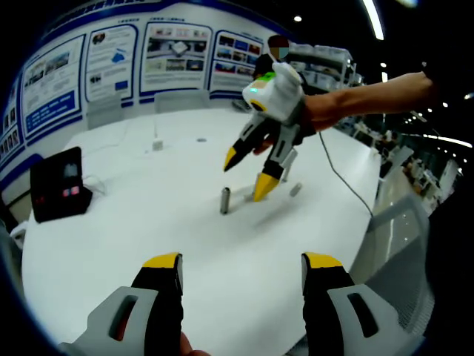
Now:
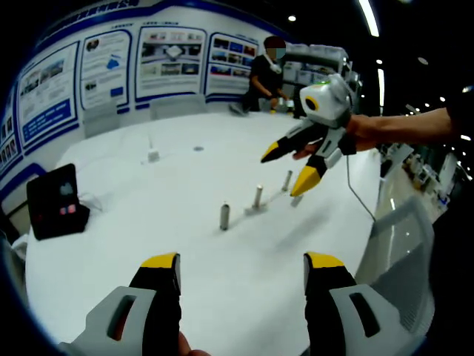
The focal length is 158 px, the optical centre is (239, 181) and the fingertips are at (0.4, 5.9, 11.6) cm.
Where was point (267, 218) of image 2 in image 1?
[266, 204]
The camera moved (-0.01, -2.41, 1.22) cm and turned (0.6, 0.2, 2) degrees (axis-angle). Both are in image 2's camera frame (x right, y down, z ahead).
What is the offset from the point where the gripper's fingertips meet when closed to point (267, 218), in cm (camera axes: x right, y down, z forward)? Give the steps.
Match in image 1: (266, 204)
Lens distortion: small
With the camera's turn undone = (266, 204) rotated by (-0.6, -0.2, -2) degrees = (266, 205)
Disparity in y = 205 − 218 = -13 px
Pixels from centre = 205 − 181 = 24 px
Depth = (focal length × move down − pixels from centre × move ahead) ÷ disparity = (158 × (-2.41) − 24 × 1.22) ÷ (-13) = (-380.78 − 29.28) ÷ (-13) = -410.06 ÷ (-13) = 31.5 cm
Right of the camera ≈ 5.7 cm
Down from the camera ≈ 7.5 cm
Offset = (right, down, depth) − fingertips = (5.7, 7.5, 31.5) − (0.4, 5.9, 11.6) = (5.3, 1.6, 19.9) cm
Is that point where the fingertips would close? no
